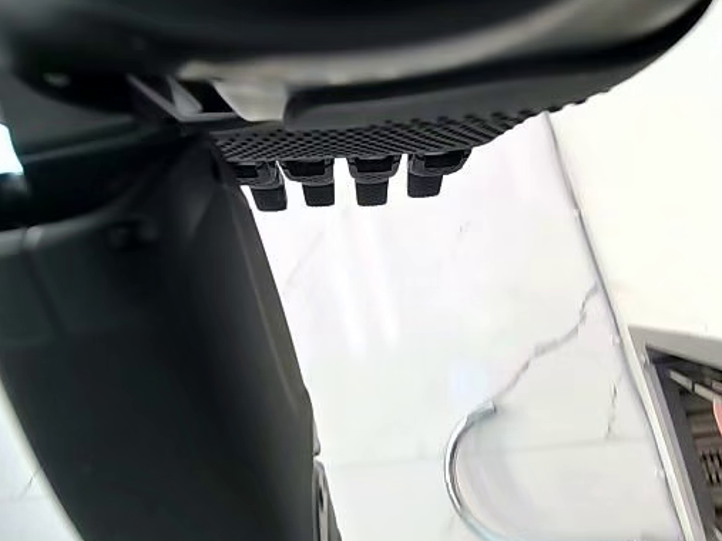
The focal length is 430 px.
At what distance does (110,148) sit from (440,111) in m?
0.043

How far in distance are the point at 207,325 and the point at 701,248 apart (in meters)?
0.411

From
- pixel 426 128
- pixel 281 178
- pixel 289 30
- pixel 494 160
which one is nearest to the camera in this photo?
pixel 289 30

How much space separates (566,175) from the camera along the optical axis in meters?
0.715

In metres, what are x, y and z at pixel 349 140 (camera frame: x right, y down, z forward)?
(-0.002, -0.024, 0.080)

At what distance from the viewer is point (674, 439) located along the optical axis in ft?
1.711

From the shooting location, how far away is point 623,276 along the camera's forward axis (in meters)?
0.586

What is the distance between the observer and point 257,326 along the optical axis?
0.209 ft

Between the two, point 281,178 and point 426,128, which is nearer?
point 426,128

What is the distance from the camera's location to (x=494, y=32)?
0.047 metres

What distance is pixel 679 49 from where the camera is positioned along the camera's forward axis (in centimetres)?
29.4

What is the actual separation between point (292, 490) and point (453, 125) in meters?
0.066

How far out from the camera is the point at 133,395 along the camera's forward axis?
0.161 ft

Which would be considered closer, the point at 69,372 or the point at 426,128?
the point at 69,372

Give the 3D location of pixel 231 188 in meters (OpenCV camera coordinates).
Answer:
(-0.019, -0.012, 0.062)

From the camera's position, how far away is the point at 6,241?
0.042 m

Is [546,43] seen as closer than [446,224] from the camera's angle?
Yes

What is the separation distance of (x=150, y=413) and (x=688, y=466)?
648 mm

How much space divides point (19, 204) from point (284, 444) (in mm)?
49

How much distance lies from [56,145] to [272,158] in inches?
1.96

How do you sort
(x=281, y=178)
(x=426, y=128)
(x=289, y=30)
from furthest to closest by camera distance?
(x=281, y=178)
(x=426, y=128)
(x=289, y=30)

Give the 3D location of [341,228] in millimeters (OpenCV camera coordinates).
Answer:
(-41, -84, 863)

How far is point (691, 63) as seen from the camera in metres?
0.284
